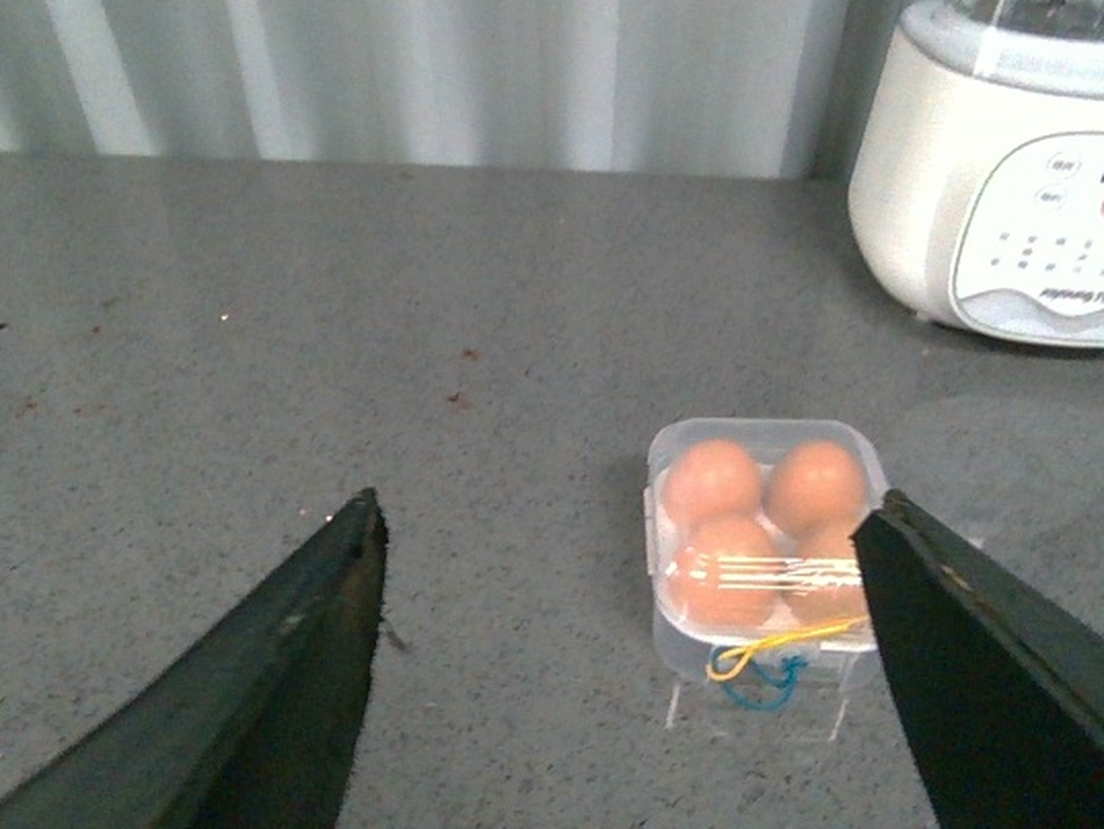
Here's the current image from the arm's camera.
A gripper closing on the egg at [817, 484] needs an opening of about 0.040 m.
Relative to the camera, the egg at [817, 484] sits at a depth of 0.345 m.
